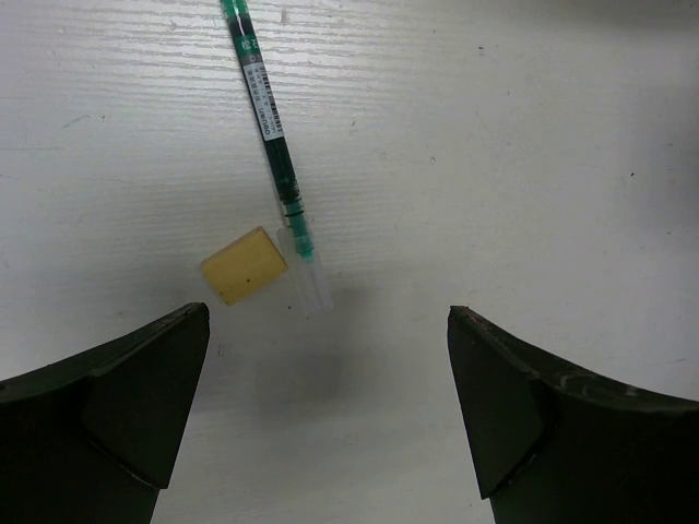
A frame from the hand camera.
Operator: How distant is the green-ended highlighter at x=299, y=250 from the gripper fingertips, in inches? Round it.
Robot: 2 in.
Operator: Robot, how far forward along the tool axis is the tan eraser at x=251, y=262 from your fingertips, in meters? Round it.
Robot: 0.04 m in the pointing direction.
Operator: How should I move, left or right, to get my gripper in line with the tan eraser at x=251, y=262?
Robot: Should be left.
